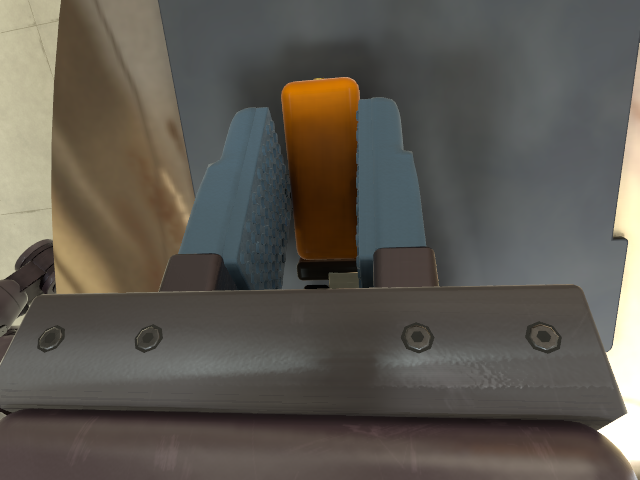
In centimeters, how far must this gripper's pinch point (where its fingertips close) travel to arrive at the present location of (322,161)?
0.4

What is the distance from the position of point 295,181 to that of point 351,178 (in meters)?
0.018

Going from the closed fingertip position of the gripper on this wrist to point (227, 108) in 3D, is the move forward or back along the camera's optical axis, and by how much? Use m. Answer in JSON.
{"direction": "forward", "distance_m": 0.037}

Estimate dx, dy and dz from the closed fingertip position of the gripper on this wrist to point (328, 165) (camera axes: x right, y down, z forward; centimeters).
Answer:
(0.2, 0.3, 0.3)

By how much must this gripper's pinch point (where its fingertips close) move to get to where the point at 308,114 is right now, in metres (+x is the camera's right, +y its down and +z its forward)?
(-0.004, -0.012, -0.001)

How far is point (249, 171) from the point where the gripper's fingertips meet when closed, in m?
0.035

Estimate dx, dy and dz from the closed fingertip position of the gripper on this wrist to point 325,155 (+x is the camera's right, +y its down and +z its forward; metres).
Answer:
(0.001, 0.000, 0.002)

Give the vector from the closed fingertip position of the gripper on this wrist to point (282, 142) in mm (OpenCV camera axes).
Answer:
(-16, -13, 39)

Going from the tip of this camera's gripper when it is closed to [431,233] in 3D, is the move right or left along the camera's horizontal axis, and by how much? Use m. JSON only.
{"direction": "right", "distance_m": 0.046}

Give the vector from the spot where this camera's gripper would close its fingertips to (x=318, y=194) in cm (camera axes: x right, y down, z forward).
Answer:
(-0.1, 1.2, 0.7)

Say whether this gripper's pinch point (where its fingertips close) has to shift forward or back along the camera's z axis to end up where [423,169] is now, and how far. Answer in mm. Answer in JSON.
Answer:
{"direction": "forward", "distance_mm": 36}

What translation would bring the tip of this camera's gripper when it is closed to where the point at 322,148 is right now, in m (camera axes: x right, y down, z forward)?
(0.000, -0.002, 0.002)

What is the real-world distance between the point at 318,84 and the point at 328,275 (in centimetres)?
6.2

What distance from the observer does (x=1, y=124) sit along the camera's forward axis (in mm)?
991

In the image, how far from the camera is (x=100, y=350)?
68mm

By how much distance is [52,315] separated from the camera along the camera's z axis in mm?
74

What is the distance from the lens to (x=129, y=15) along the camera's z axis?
6.40 inches

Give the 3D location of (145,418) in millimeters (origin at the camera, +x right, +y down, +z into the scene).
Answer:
(-26, 27, 62)

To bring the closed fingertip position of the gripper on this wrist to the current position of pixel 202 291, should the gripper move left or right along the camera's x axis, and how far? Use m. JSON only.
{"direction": "left", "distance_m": 0.021}
